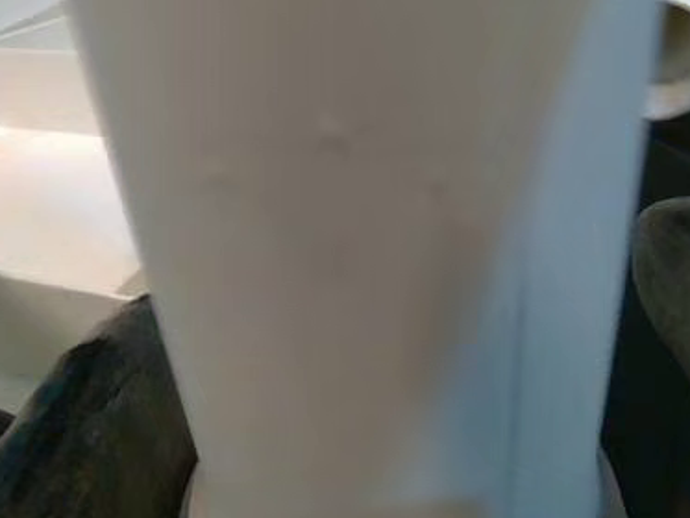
**Question:** Could you work out the distance between the spot at (x=487, y=517) and the spot at (x=80, y=515)? I need it in cm.
**Answer:** ~3.4 cm

**Question:** From the camera, how far is the spot at (x=420, y=478)? I need it in cm.
**Answer:** ~6.5 cm

**Question:** Distance of the spot at (x=309, y=511) from the lens? I need it in cm.
**Answer:** ~6.9 cm

**Question:** What's the camera's distance to the spot at (x=97, y=348)? I need it in cm.
**Answer:** ~7.2 cm

